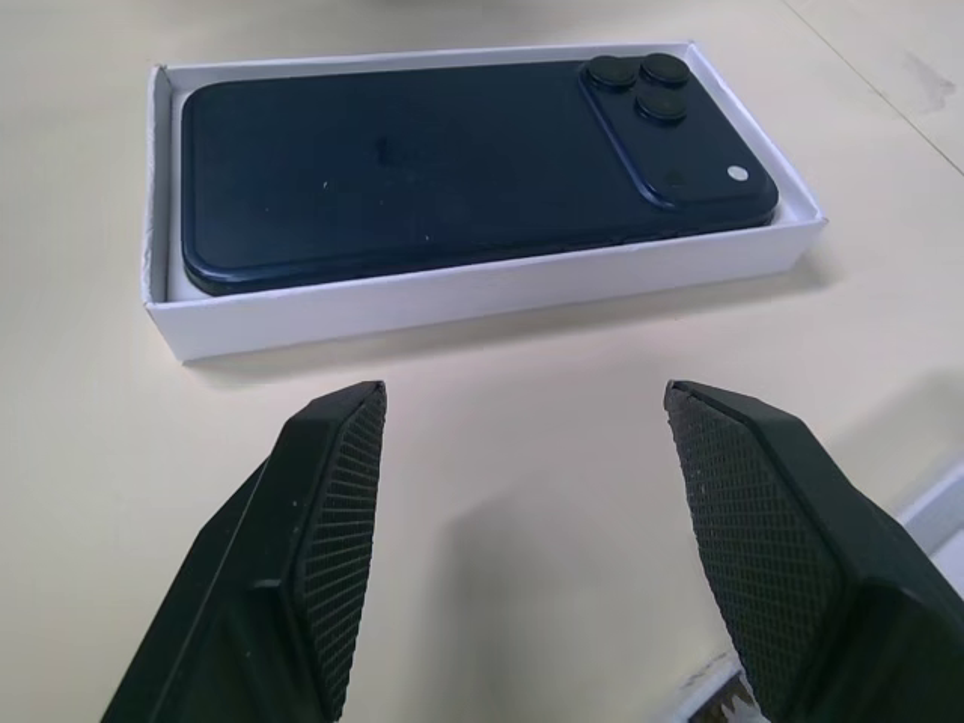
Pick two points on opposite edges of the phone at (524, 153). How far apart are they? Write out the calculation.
Actual span ≈ 16.3 cm
Opposite edges: (183, 193), (735, 129)
Span in the image = √((735 - 183)² + (193 - 129)²) = 556 px
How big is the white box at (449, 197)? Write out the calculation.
Actual span ≈ 18.3 cm
Opposite edges: (146, 214), (799, 178)
Span in the image = √((799 - 146)² + (214 - 178)²) = 654 px
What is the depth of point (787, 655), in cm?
6.5
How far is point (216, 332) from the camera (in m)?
0.137
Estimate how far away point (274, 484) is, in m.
0.068
